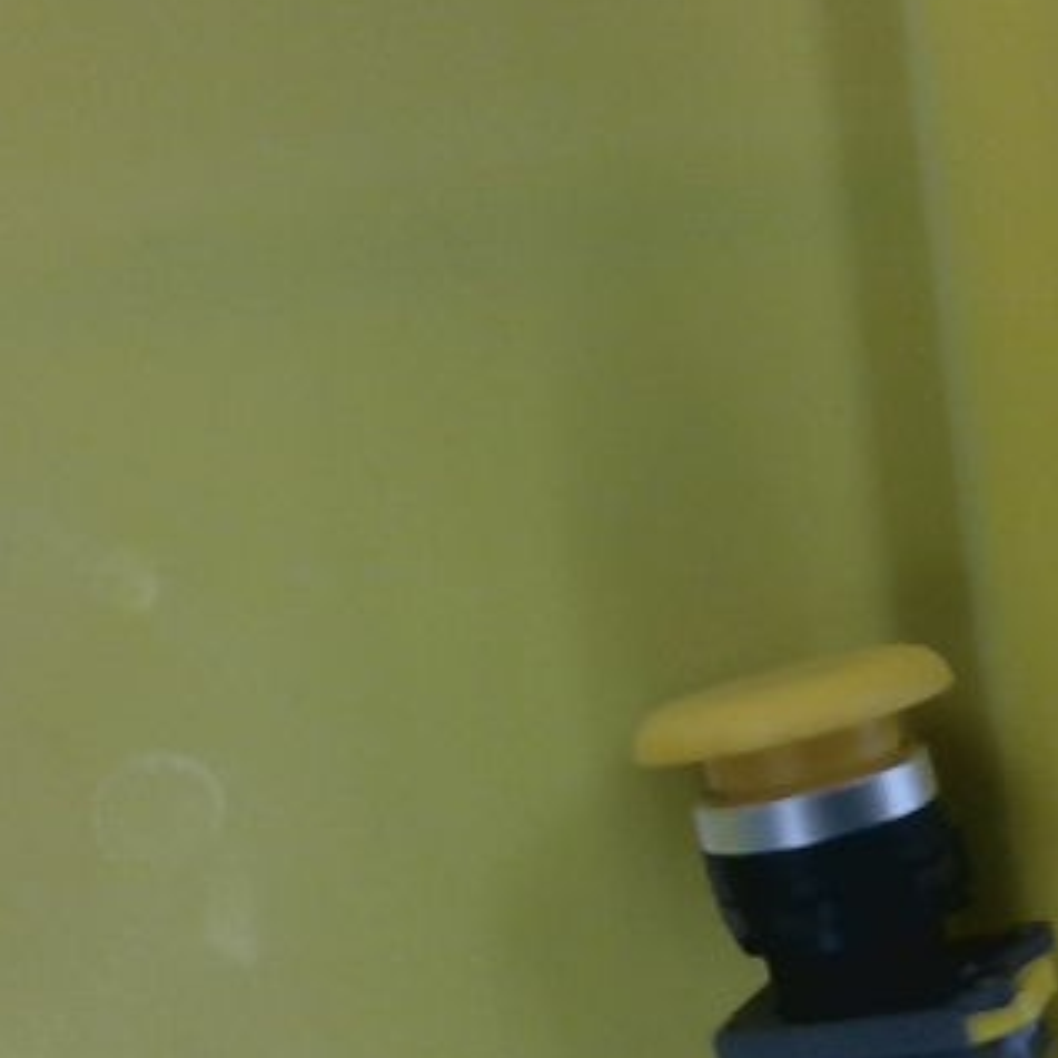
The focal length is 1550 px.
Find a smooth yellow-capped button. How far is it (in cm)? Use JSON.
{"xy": [812, 722], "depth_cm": 17.9}
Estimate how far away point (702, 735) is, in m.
0.186
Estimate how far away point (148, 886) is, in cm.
19.1
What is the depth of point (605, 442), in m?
0.198
